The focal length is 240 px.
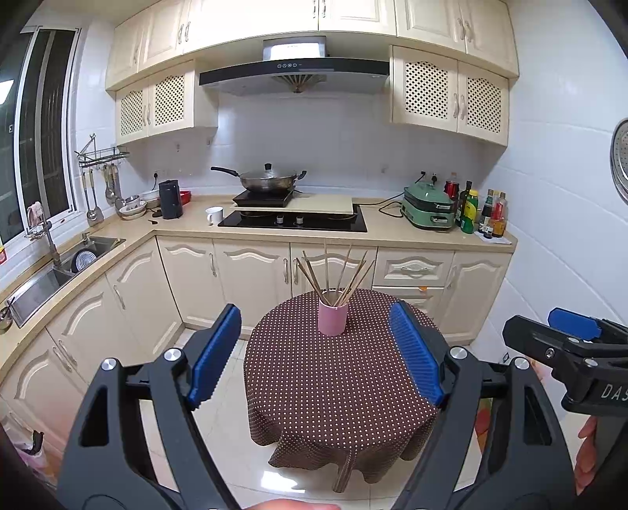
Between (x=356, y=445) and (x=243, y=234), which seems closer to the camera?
(x=356, y=445)

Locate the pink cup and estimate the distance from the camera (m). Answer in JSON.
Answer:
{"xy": [333, 318], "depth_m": 0.614}

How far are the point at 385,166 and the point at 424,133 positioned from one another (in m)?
0.350

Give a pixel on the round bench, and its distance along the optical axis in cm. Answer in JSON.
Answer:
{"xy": [342, 388], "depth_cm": 48.0}

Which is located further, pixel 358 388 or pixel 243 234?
pixel 243 234

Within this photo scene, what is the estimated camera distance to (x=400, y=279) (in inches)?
44.26

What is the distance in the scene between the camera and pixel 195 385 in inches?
2.61

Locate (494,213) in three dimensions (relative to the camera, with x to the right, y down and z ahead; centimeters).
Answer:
(99.2, -16.0, 106.9)

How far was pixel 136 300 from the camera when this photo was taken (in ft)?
3.216

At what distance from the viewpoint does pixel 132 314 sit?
0.936 meters

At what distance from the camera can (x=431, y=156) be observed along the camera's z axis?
136.8 centimetres

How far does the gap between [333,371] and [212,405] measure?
902mm

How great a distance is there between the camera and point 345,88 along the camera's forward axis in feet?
3.961

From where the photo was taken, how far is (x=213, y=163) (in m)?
1.524

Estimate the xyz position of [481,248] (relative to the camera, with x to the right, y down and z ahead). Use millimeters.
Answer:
(835, 30, 1012)

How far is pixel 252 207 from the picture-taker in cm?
117.5

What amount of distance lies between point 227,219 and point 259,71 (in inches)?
30.43

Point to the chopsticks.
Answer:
[342, 275]

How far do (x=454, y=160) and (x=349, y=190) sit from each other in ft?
2.475
